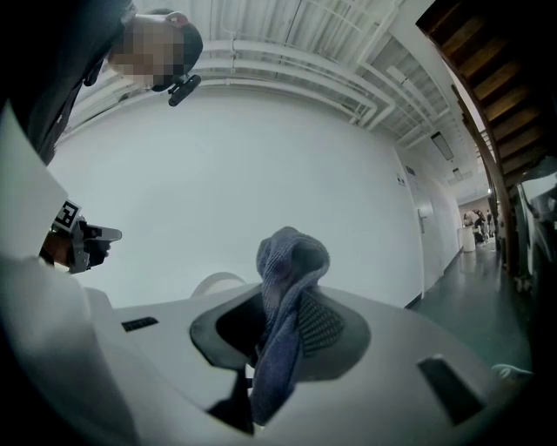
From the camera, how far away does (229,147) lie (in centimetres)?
76.7

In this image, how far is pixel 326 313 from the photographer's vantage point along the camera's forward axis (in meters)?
0.06

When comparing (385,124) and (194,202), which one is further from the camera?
(385,124)

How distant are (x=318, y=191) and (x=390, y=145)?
5.471ft

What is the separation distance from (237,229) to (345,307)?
654 mm

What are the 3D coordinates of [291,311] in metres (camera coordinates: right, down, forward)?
(0.009, 0.073, 0.091)

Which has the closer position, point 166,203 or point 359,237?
point 166,203

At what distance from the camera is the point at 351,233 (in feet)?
2.76

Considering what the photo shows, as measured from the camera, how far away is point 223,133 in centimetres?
78.2

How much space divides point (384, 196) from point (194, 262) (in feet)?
5.12

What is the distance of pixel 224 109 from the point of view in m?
0.84

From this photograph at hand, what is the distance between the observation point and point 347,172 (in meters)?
0.98

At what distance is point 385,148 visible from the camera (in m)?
1.32

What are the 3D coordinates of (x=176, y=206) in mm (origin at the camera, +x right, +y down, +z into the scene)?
(-570, -69, 604)

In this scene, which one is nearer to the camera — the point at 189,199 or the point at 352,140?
the point at 189,199

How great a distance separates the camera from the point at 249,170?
761mm

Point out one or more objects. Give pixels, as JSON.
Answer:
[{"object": "blue-grey cloth", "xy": [283, 327]}]

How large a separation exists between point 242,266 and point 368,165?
1393mm
